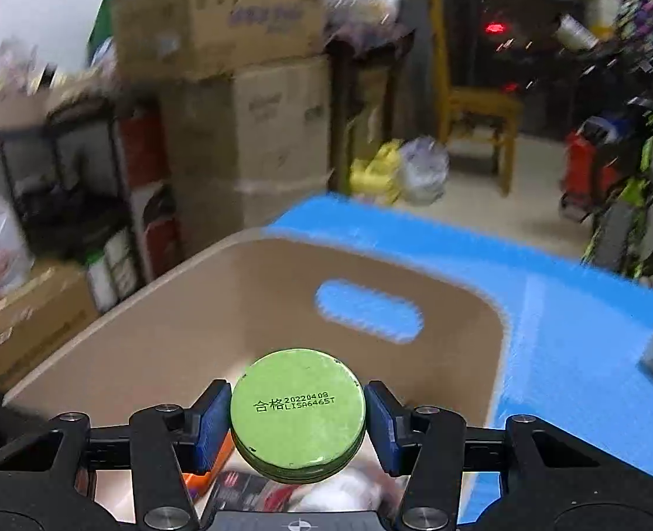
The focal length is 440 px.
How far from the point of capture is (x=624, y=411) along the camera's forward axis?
31.3cm

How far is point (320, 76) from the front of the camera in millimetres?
1104

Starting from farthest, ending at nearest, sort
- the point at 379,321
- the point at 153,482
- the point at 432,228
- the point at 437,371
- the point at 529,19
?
the point at 529,19 → the point at 432,228 → the point at 379,321 → the point at 437,371 → the point at 153,482

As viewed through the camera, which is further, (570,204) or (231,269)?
(570,204)

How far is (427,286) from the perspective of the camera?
0.283 metres

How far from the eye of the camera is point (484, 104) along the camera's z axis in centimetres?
178.6

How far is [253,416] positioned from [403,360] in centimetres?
21.1

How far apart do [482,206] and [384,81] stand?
66.9 centimetres

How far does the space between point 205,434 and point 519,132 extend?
129.35 inches

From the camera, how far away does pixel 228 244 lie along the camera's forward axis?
30.8 centimetres

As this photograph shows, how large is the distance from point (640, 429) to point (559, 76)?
9.785 ft

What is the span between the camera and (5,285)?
0.858 metres

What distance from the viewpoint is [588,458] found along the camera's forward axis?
0.070m

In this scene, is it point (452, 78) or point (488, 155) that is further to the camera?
point (452, 78)

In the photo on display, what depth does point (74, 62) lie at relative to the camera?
3.635 feet

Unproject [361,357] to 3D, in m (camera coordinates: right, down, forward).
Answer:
(0.027, 0.070, 0.329)

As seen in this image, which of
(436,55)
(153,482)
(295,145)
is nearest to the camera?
(153,482)

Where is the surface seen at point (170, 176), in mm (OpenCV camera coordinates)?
(-420, -245, 1122)

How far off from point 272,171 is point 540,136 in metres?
2.542

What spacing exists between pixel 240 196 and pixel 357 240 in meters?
0.504

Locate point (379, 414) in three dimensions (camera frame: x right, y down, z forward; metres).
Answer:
(0.014, 0.039, 0.110)

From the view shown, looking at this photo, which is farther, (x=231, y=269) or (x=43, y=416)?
(x=231, y=269)

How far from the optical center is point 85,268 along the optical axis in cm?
97.1
